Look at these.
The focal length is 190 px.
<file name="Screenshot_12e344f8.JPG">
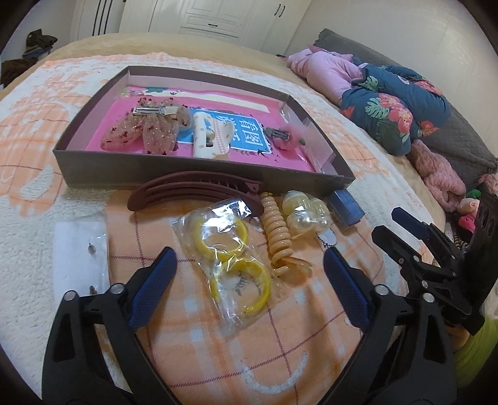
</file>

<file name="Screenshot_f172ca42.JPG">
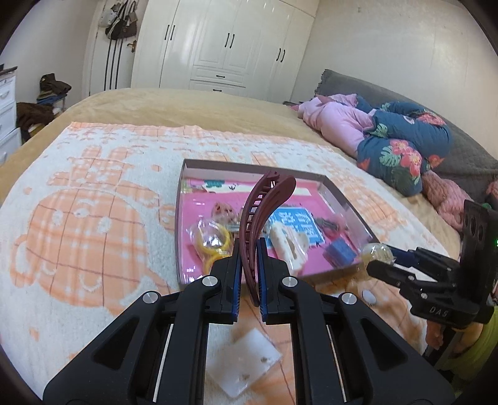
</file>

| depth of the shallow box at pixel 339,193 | 36.8 cm |
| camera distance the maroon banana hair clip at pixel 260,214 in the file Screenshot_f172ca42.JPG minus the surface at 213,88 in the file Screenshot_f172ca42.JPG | -214.3 cm |
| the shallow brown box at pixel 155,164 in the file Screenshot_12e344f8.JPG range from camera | 12.1 cm |
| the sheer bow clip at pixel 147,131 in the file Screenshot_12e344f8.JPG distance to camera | 14.8 cm |
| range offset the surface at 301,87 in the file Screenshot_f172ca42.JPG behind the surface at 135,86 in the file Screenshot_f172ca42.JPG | 64.7 cm |
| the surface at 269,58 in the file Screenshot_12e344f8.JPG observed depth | 113.1 cm |
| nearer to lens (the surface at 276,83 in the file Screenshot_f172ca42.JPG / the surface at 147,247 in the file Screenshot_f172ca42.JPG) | The surface at 147,247 in the file Screenshot_f172ca42.JPG |
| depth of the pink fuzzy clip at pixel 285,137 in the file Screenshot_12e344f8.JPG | 23.2 cm |
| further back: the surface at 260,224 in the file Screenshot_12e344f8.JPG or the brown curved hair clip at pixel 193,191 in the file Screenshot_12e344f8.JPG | The surface at 260,224 in the file Screenshot_12e344f8.JPG |
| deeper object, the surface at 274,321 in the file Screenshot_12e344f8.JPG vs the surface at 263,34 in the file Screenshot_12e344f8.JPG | The surface at 263,34 in the file Screenshot_12e344f8.JPG |
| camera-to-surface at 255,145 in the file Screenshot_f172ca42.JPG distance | 52.7 cm |
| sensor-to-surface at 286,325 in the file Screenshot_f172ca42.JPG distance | 16.5 cm |
